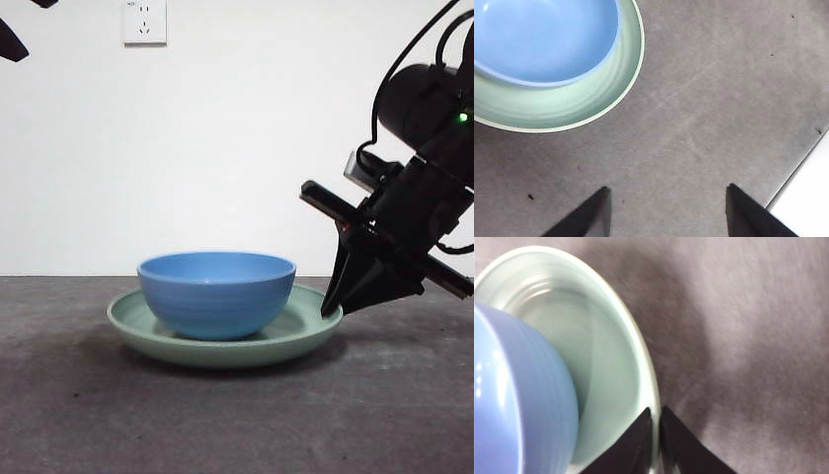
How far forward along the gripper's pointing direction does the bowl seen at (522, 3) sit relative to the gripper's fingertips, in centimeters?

about 24.5 cm

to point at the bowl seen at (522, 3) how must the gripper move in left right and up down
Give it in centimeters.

left 13.3 cm and up 3.9 cm

